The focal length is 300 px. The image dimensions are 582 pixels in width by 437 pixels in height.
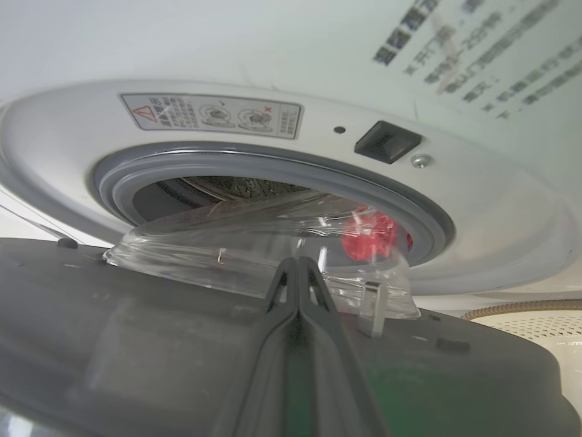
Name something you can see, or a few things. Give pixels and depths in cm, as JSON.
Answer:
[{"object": "grey gasket", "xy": [265, 160], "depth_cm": 16.0}]

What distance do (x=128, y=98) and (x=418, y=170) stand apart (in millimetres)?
134

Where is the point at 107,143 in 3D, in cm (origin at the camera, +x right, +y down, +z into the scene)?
(-10.8, -4.4, 17.1)

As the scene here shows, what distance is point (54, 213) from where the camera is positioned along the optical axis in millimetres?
281

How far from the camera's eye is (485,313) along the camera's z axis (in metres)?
0.39

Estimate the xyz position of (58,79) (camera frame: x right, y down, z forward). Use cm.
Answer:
(-7.4, -4.4, 9.1)

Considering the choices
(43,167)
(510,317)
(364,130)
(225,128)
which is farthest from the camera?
(510,317)

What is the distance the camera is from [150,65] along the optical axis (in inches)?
3.09

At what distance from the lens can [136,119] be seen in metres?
0.14

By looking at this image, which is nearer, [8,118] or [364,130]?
[364,130]

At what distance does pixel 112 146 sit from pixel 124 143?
0.01 metres

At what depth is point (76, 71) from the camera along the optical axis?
0.281 feet

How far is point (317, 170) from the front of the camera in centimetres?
16.1

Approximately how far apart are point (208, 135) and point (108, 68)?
68 millimetres

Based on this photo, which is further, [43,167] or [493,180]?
[43,167]

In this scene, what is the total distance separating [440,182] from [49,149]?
0.782 feet

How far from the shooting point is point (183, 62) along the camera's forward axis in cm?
7.6

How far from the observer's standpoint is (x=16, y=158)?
0.20 meters
